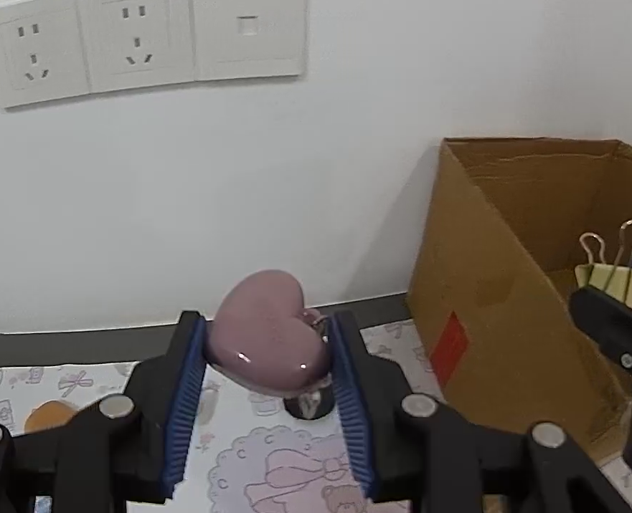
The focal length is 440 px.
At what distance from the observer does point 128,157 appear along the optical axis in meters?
0.341

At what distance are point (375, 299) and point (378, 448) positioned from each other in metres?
0.473

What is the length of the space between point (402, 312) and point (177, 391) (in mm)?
465

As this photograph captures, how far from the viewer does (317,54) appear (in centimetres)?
32.3

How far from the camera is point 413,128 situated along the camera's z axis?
1.287 feet

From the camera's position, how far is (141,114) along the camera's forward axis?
31.8cm

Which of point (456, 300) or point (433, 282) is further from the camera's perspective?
point (433, 282)

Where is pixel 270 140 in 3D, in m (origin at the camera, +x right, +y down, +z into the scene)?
(-0.039, -0.099, 0.366)

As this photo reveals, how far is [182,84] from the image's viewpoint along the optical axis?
31.0 centimetres

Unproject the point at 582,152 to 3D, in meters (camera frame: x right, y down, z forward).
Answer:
(0.318, -0.111, 0.440)

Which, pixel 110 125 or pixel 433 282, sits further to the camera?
pixel 433 282

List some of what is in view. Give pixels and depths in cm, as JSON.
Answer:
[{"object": "pink heart keychain", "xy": [268, 344], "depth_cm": 10.5}, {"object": "box", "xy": [530, 280], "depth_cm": 27.7}, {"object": "clip", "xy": [612, 280], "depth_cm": 14.7}]

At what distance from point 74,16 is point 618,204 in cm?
60.5

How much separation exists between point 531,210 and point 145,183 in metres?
0.429

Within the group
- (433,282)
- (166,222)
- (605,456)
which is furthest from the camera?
(433,282)

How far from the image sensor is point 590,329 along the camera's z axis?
0.136 m

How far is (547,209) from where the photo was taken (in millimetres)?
488

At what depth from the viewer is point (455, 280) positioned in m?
0.400
